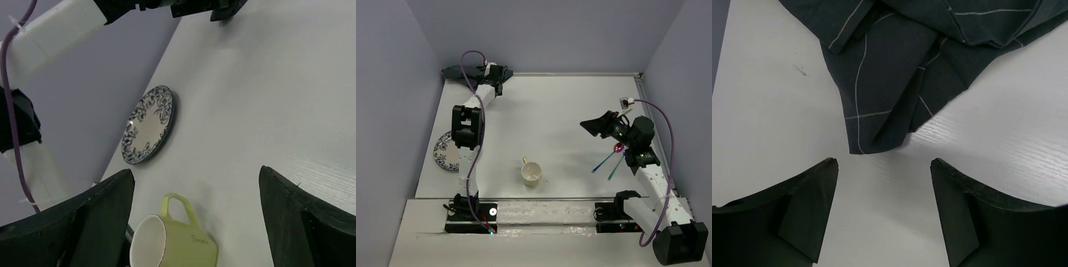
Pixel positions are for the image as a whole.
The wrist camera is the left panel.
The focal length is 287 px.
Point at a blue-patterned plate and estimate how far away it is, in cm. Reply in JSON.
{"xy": [149, 124], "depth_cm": 72.9}
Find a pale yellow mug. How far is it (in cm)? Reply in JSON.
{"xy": [180, 246], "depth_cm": 37.2}
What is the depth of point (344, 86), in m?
0.383
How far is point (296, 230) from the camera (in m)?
0.089
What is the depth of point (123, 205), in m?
0.127
